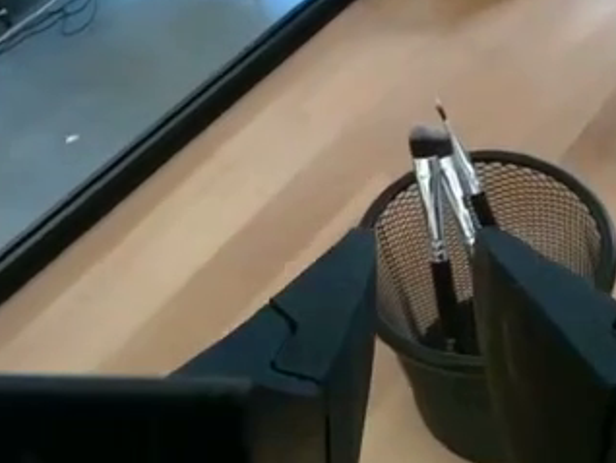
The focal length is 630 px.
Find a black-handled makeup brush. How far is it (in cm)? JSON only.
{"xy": [431, 146], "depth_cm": 23.8}
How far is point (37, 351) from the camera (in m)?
0.370
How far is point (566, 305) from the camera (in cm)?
7.5
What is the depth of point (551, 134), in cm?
38.3
